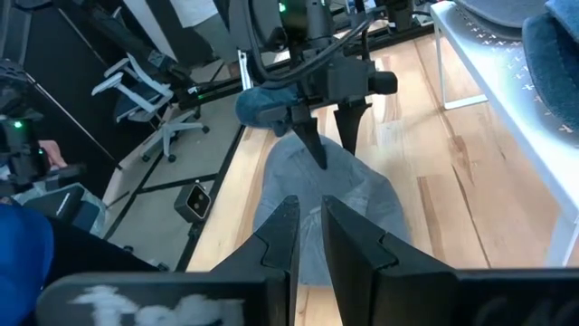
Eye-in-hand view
Q1. Need the camera-distance difference: the surface at [157, 181] minus the surface at [523, 118].
a: 369.3 centimetres
b: 232.9 centimetres
A1. b

Q2. Straight-line distance, the surface at [449, 239] to the surface at [314, 45]?
a: 41.7 centimetres
b: 25.3 centimetres
A2. b

Q3. Depth to the surface at [507, 52], please.
a: 6.0 centimetres
b: 11.9 centimetres
c: 23.6 centimetres
A3. c

Q4. If I'm looking through this camera, how far away is the surface at [314, 45]?
a: 57.2 centimetres
b: 33.0 centimetres
A4. b

Q5. Looking at this photo, what's the depth of the surface at [449, 239]?
a: 232.0 centimetres
b: 117.7 centimetres
c: 30.3 centimetres
d: 59.7 centimetres
A5. c

Q6. Tell me the distance from the viewpoint to the surface at [87, 110].
a: 596.5 centimetres
b: 2858.1 centimetres
c: 1305.7 centimetres
d: 272.5 centimetres
A6. d

Q7. camera to the surface at [178, 129] distance pls
a: 292.1 centimetres
b: 609.3 centimetres
A7. a

